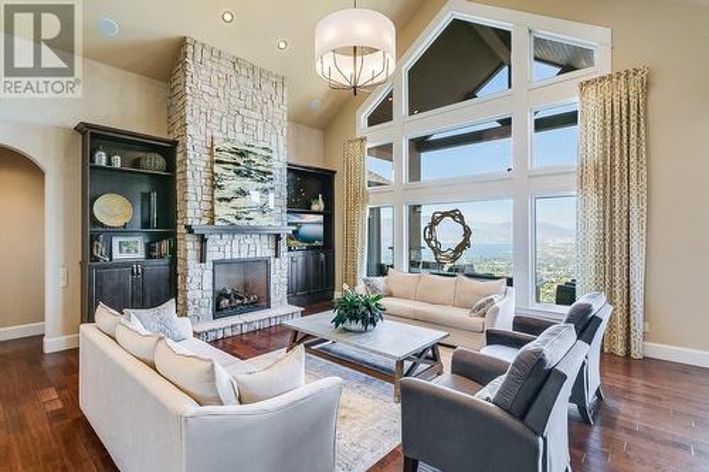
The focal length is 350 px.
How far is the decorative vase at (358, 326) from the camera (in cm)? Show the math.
Edge pixels: (343, 324), (372, 329)
Physical span: about 31.7 cm
Apparent span = sqrt((372 - 343)^2 + (329 - 324)^2) = 29 px
Depth = focal length * physical span / apparent span = 350 * 31.7 / 29 = 382.6 cm
